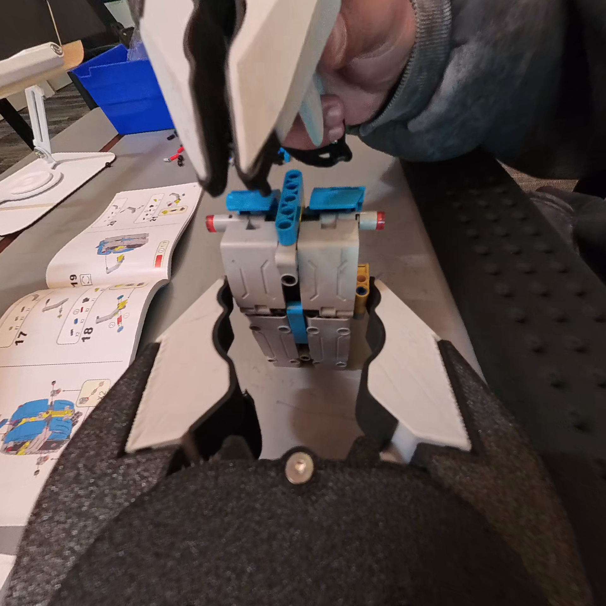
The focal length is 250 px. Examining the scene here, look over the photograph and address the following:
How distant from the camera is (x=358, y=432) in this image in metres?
0.158

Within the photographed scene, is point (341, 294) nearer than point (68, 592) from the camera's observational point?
No

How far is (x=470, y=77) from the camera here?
0.165m

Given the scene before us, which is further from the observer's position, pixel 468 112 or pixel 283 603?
pixel 468 112

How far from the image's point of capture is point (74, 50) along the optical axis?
36.0 cm

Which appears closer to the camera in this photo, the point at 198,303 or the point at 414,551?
the point at 414,551

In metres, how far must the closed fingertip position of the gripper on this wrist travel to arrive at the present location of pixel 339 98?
0.113

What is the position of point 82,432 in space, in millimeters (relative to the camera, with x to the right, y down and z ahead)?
(-53, 31, 61)

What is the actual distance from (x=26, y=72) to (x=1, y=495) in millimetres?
444

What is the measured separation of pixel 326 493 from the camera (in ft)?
0.157

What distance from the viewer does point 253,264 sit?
4.07 inches

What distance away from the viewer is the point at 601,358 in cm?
15.0

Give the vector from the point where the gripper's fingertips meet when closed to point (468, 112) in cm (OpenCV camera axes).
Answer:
(11.9, -12.3, 3.1)

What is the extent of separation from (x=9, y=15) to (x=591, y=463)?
0.671 meters

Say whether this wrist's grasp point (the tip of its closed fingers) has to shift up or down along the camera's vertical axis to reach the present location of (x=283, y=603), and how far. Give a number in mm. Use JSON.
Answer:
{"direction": "down", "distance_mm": 58}

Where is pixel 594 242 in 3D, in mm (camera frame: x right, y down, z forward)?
(288, -59, 251)

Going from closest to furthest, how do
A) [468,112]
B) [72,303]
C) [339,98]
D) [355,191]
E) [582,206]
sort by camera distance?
[355,191] → [339,98] → [468,112] → [72,303] → [582,206]

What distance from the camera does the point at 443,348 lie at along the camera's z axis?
0.086 meters

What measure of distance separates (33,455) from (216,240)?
22.1 cm

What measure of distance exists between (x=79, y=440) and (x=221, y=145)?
0.273ft

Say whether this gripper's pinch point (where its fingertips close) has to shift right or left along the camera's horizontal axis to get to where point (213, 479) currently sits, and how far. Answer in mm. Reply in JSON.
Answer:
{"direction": "left", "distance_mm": 17}

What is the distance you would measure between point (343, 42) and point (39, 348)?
0.945ft

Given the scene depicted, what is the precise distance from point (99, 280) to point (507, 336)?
1.158ft

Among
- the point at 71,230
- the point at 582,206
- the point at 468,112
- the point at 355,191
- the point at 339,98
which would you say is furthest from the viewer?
the point at 71,230

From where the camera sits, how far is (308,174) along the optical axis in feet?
1.150

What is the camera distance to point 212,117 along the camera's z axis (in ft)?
0.230

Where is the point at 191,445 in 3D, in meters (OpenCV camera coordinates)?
(-0.027, 0.034, 0.062)
